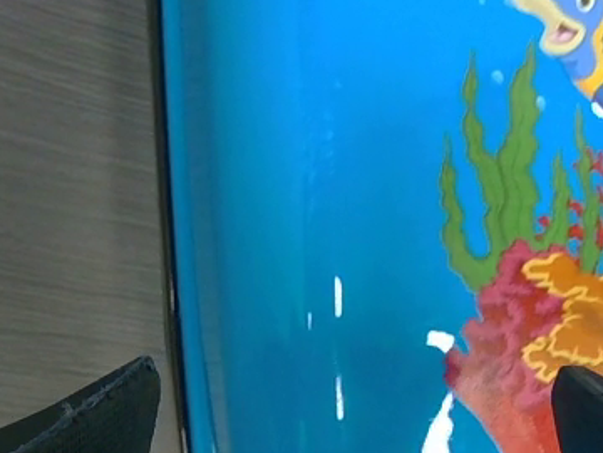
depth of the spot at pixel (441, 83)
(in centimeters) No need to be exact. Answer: Approx. 17 centimeters
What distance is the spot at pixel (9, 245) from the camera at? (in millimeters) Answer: Approx. 359 millimeters
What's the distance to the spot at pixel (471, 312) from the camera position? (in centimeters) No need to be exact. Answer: Approx. 17 centimeters
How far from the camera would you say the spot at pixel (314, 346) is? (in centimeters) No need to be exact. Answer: Approx. 16 centimeters
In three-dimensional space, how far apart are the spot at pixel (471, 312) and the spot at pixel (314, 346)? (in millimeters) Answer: Approx. 44 millimeters
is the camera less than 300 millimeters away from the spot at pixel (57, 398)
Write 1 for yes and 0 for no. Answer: 0
